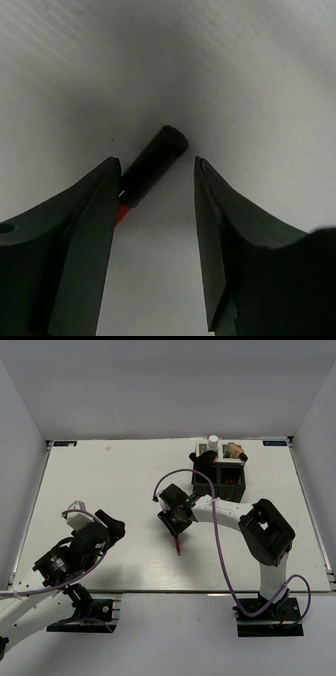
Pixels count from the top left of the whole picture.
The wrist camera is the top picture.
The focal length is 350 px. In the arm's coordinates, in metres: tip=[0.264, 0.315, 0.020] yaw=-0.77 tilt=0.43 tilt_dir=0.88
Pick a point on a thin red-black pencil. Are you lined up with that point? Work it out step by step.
Thin red-black pencil: at (154, 160)
Where the gripper would land: (156, 166)
Error right in the picture ≈ -0.001 m
Error up in the picture ≈ 0.003 m
Picture right, in the arm's axes = (cos(yaw), sin(yaw)) = (cos(-0.77), sin(-0.77)) = (0.718, -0.696)
Picture up, in the arm's axes = (-sin(yaw), cos(yaw)) = (0.696, 0.718)
Move = error right · picture right + error up · picture up = -0.001 · (0.718, -0.696) + 0.003 · (0.696, 0.718) = (0.001, 0.003) m
New position = tip + move = (0.264, 0.315) + (0.001, 0.003) = (0.265, 0.318) m
Length of the move = √(0.001² + 0.003²) = 0.003 m
Lined up (within 0.02 m)? 0.003 < 0.02, so yes
